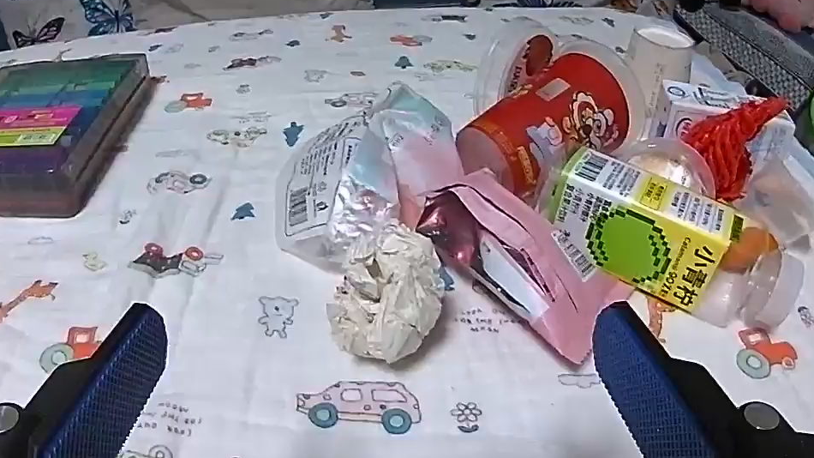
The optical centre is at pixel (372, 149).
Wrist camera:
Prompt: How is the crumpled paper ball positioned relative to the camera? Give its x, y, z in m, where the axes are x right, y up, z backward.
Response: (0.006, -0.060, -0.222)

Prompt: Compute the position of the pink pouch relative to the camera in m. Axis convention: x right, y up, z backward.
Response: (0.066, -0.045, -0.241)

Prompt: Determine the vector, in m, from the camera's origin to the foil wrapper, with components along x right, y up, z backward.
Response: (-0.017, -0.009, -0.288)

